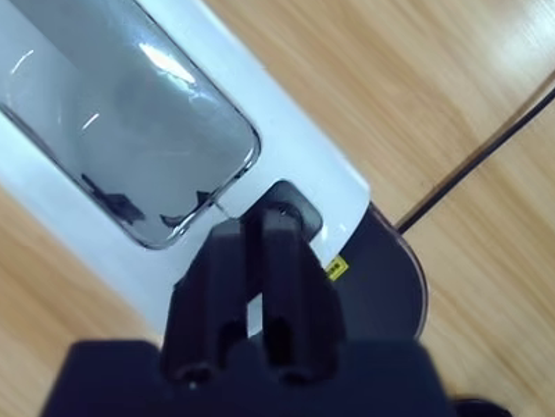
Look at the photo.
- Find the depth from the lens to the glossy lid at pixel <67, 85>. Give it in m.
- 0.118 meters
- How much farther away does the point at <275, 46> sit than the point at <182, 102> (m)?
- 0.229 meters
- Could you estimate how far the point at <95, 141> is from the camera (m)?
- 0.119 meters
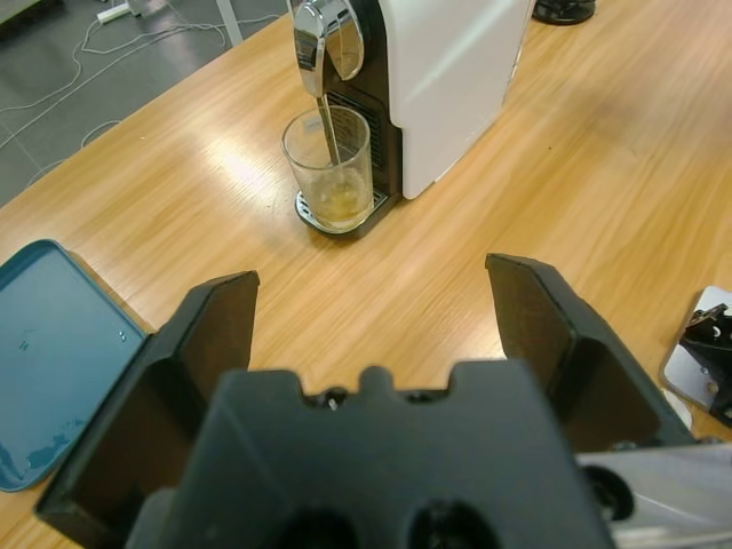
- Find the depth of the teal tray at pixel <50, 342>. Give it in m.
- 0.332 meters
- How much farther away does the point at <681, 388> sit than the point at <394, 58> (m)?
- 0.040 meters
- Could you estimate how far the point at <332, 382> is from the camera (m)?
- 0.297 meters
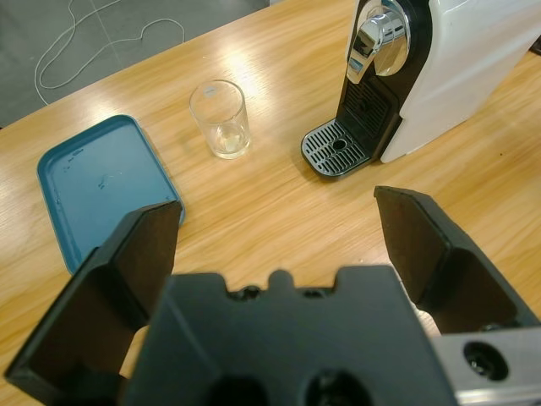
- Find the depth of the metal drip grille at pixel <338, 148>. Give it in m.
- 0.358 meters
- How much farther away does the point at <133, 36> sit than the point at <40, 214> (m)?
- 1.245 meters
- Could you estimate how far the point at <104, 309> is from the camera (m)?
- 0.072 meters
